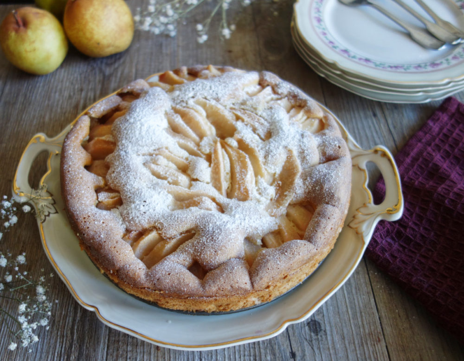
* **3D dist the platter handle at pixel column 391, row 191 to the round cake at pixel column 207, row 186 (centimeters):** 18
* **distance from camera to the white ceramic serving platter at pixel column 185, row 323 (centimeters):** 48
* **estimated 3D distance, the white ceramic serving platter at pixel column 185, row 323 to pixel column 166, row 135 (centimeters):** 17
